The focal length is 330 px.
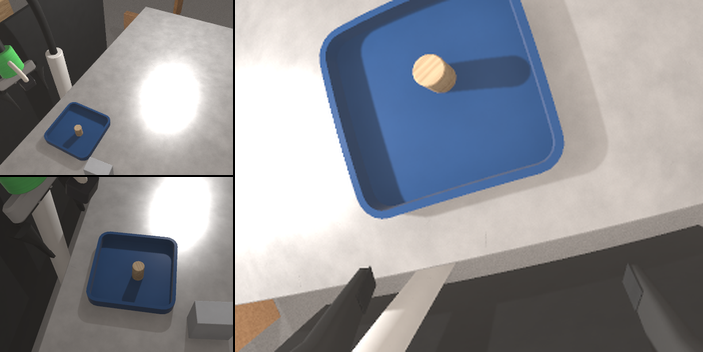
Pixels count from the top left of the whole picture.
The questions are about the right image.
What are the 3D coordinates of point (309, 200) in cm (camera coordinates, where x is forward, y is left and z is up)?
(35.0, 18.4, -2.3)

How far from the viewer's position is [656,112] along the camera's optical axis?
27.6cm

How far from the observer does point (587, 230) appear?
29.9 cm

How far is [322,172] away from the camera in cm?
34.3

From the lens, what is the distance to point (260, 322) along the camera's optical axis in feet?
4.162

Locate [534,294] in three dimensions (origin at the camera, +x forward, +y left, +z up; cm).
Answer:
(92.2, -19.4, -35.2)

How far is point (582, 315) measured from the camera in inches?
28.28

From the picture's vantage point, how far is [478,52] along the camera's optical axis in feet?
0.977

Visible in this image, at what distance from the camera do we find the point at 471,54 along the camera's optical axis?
0.299 metres

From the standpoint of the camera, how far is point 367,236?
0.341 meters
